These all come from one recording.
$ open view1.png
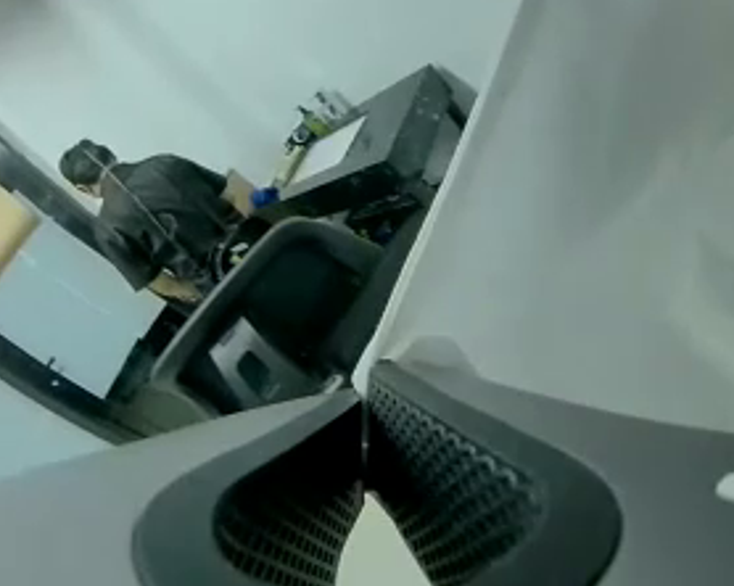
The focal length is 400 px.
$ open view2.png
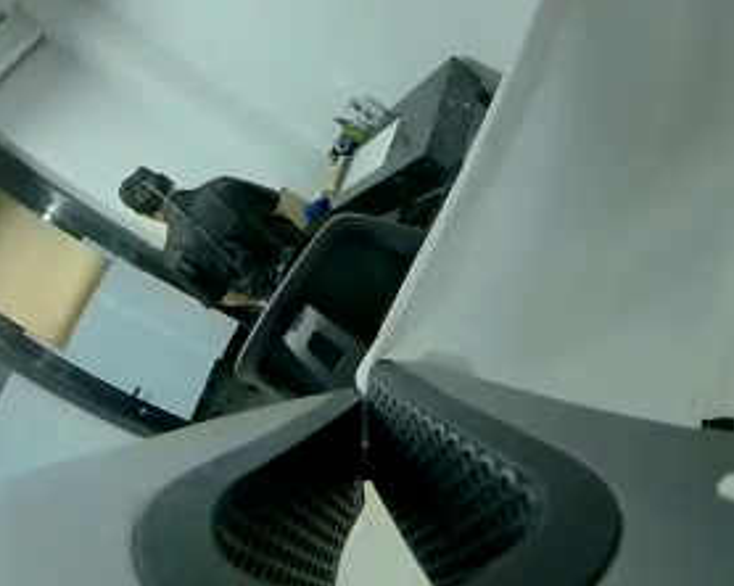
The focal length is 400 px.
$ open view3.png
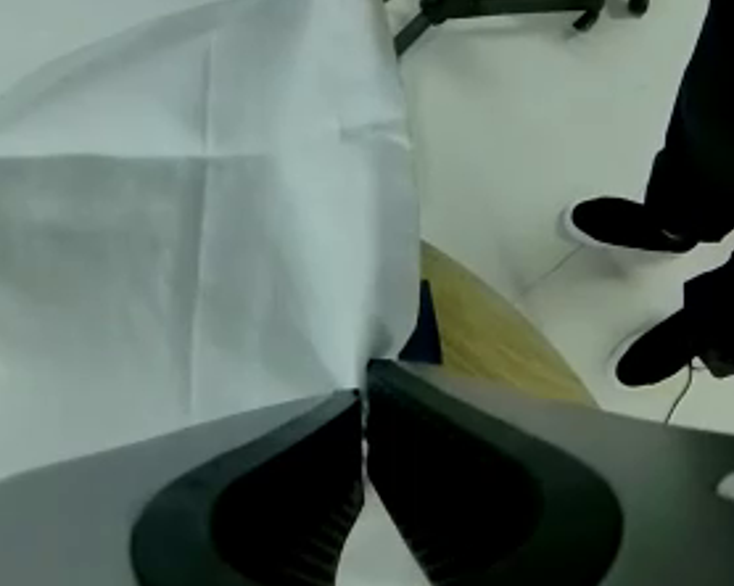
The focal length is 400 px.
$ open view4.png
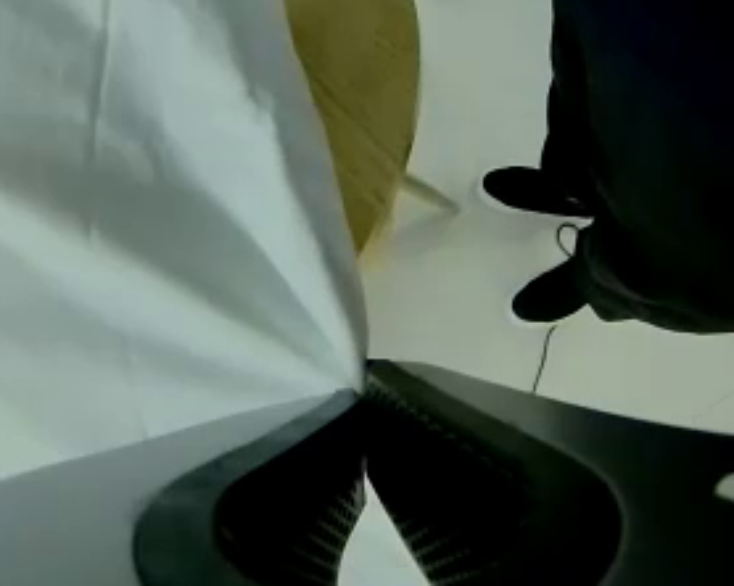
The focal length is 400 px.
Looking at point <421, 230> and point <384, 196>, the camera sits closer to point <384, 196>.
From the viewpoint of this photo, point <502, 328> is 0.91 metres away.
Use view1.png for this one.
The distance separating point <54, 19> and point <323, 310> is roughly 2.30 metres.
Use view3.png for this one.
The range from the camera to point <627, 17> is 0.76 metres.
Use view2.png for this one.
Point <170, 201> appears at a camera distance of 1.31 metres.
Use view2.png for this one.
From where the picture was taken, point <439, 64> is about 1.36 metres away.
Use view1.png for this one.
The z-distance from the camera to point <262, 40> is 1.42 metres.
